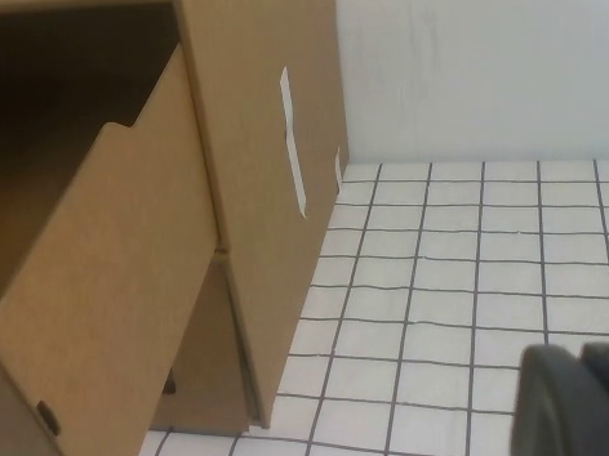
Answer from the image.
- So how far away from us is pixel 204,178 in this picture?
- Depth: 39.0 centimeters.
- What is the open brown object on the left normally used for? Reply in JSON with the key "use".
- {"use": "holding, storing or shipping things"}
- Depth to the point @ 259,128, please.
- It's about 46.5 centimeters away.
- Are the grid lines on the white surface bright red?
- No, the grid lines are dark, not bright red.
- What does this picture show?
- An open brown cardboard box stands on a white surface with a dark grid, in front of a plain pale wall, with a blurry dark object at the lower right.
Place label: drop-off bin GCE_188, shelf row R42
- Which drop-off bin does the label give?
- GCE_188
